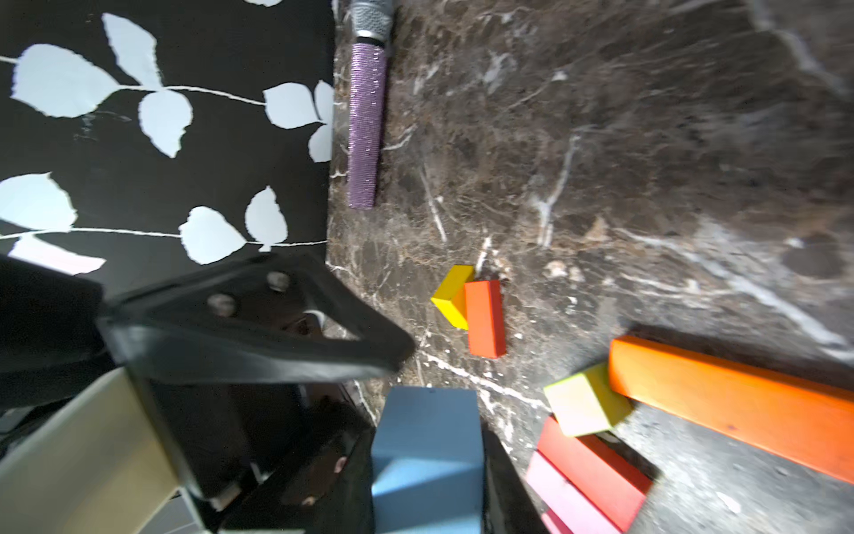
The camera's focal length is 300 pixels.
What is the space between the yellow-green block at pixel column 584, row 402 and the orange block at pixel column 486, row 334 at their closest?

~6 centimetres.

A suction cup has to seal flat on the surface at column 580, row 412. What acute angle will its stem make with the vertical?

~0 deg.

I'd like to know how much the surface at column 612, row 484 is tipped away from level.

~1 deg.

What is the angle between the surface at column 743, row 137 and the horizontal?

~0 deg.

